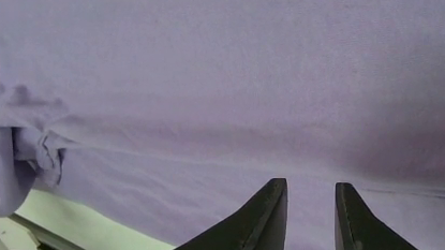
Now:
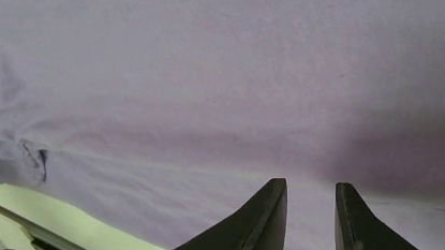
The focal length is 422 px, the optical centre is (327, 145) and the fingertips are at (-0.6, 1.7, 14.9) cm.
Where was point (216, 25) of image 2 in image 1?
[240, 24]
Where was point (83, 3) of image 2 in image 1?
[117, 5]
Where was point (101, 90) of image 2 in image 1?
[125, 89]
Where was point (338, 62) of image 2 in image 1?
[352, 59]
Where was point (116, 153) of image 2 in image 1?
[135, 147]
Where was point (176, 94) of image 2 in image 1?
[197, 91]
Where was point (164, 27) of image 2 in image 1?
[192, 27]
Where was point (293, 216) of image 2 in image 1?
[301, 210]
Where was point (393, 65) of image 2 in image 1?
[402, 61]
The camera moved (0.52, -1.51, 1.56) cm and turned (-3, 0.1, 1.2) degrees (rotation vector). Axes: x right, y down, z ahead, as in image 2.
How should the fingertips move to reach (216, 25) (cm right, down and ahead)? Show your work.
Match in image 1: (240, 24)
Lens distortion: small
Without the rotation = (240, 24) rotated by (3, -0.1, -1.2) degrees = (235, 2)
Parallax in y = 2 - 25 = -23 px
Pixels from centre = 2 - 145 = -143 px
Depth = (focal length * move down - pixels from centre * move ahead) / parallax = (422 * (-1.51) - (-143) * 1.56) / (-23) = (-637.22 - (-223.08)) / (-23) = -414.14 / (-23) = 18.0 cm
Right of the camera = (x - centre x) * depth / focal length = (216 - 327) * 18.0 / 422 = -4.7 cm
Down from the camera = (y - centre y) * depth / focal length = (25 - 145) * 18.0 / 422 = -5.1 cm
Offset = (right, down, depth) - fingertips = (-4.7, -5.1, 18.0) - (-0.6, 1.7, 14.9) = (-4.1, -6.8, 3.1) cm
Would the fingertips close on that exact spot? no
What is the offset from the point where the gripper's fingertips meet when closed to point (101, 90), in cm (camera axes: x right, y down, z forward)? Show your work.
Match in image 1: (125, 89)
Lens distortion: small
Without the rotation = (125, 89) rotated by (3, -0.1, -1.2) degrees = (121, 71)
Parallax in x = 121 - 101 = 20 px
Pixels from centre = 121 - 327 = -206 px
Depth = (focal length * move right - pixels from centre * move ahead) / parallax = (422 * 0.52 - (-206) * 1.56) / 20 = (219.44 - (-321.36)) / 20 = 540.8 / 20 = 27.0 cm
Right of the camera: about -14.6 cm
Down from the camera: about -3.6 cm
Offset = (right, down, depth) - fingertips = (-14.6, -3.6, 27.0) - (-0.6, 1.7, 14.9) = (-14.0, -5.3, 12.1) cm
Would the fingertips close on that exact spot? no
